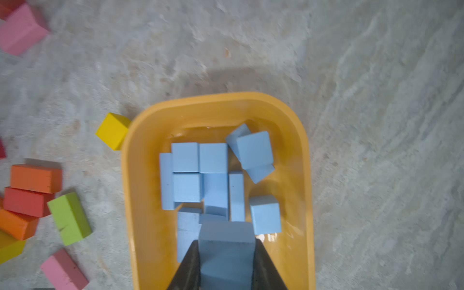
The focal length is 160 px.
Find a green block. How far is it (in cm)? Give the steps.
Location: (65, 206)
Edge pixels: (60, 196), (79, 240)
Apparent size = √((79 - 60)² + (240 - 196)²) = 48 px
True size ≈ 6.0 cm
Distance from the camera = focal length × true size / apparent size = 160 × 6.0 / 48 = 20.0 cm
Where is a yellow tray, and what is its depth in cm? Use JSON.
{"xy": [200, 119], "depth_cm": 18.7}
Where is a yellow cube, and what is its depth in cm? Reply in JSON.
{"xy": [112, 132], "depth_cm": 18.7}
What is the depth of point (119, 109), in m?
0.217
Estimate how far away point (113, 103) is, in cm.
21.8
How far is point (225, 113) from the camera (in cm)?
16.9
